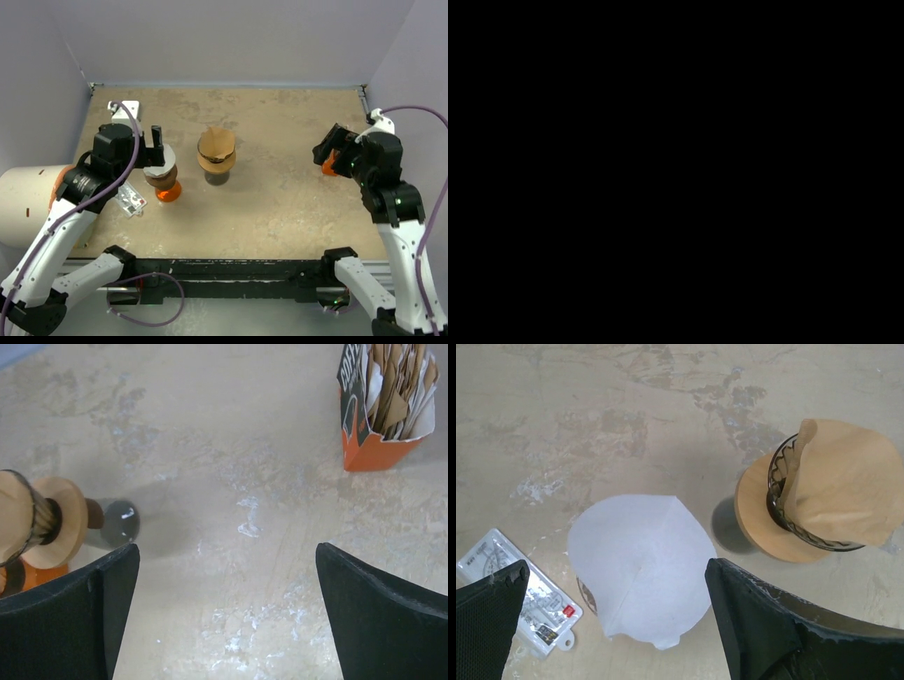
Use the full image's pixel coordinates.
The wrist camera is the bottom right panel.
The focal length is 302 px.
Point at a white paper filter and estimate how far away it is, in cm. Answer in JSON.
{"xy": [642, 561], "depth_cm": 22.0}
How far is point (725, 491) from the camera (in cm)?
45.9
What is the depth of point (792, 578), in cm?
43.5
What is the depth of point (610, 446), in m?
0.464
